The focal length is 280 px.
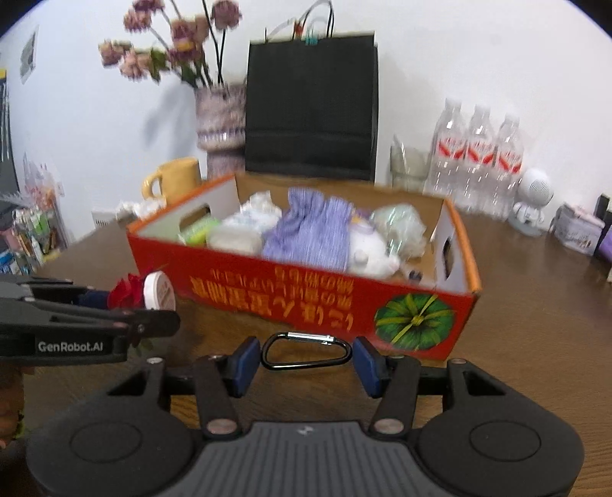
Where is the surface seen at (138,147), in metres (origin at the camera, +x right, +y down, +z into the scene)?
(-0.572, -0.433, 0.767)

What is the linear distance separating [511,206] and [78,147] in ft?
5.170

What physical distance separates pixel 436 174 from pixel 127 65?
667 millimetres

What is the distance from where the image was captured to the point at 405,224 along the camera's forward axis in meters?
0.311

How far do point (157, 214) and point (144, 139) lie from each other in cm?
68.6

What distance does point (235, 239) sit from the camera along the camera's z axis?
0.307 m

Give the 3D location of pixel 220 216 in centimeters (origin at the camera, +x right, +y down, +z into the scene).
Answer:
(-13.2, -8.9, 41.0)

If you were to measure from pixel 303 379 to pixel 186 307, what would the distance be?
141 millimetres

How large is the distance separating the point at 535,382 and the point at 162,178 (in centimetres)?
67.3

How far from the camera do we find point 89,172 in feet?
3.020

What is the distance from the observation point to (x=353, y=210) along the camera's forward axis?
300 millimetres

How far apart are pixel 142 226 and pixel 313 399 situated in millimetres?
249

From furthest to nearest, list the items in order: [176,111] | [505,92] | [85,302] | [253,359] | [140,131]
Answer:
[140,131], [176,111], [505,92], [85,302], [253,359]

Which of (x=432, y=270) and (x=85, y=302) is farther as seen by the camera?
(x=432, y=270)

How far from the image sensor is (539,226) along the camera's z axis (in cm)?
46.8

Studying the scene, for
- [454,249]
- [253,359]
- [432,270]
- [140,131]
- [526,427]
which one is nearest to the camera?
[526,427]

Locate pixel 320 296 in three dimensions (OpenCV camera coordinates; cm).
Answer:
(0.9, 1.6, 20.8)

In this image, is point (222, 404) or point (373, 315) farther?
point (373, 315)

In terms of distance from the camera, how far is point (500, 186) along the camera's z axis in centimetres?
45.2

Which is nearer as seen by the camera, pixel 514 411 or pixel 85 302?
pixel 514 411

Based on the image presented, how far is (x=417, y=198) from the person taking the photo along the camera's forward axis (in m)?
0.355

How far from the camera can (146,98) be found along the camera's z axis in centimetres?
65.9

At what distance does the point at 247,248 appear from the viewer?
0.996 feet
